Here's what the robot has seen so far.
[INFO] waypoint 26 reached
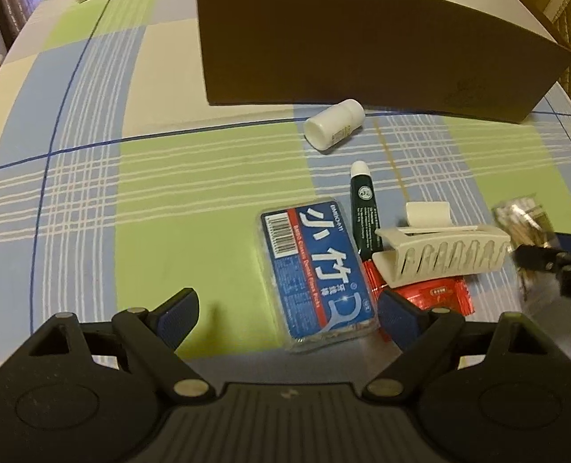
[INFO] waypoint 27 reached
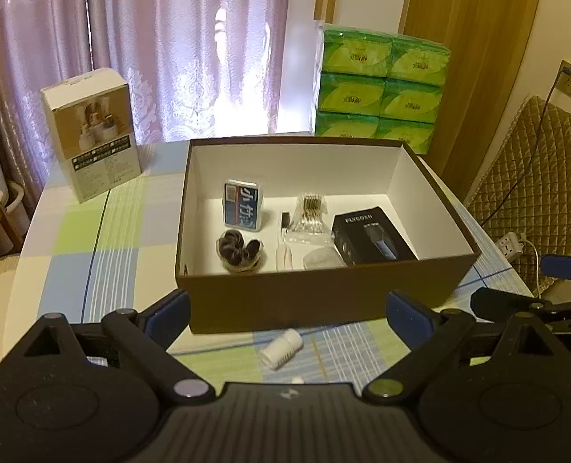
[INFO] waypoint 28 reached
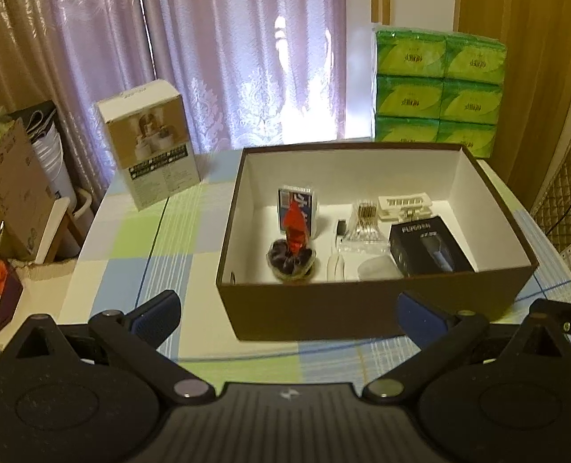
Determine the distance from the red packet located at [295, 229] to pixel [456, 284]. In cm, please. 21.1 cm
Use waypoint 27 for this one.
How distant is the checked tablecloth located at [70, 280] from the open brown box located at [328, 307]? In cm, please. I'd say 35.5 cm.
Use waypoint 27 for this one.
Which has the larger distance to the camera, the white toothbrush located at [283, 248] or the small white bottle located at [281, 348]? The white toothbrush, it's more distant.
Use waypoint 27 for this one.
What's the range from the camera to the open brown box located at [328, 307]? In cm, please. 36.7 cm.
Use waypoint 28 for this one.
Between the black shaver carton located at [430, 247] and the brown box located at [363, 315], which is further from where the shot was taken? The black shaver carton sits farther back.
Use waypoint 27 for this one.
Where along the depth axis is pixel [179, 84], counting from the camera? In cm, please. Roughly 132.8 cm.
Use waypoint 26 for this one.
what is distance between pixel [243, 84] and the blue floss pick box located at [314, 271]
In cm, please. Looks like 15.8 cm.
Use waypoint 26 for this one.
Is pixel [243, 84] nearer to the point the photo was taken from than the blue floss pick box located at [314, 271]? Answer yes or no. no
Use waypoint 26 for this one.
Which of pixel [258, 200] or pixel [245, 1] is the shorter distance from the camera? Closer: pixel [245, 1]
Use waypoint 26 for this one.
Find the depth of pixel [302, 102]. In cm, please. It's about 26.7 cm away.
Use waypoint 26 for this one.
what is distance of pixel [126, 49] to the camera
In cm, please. Somewhere near 28.4 cm.
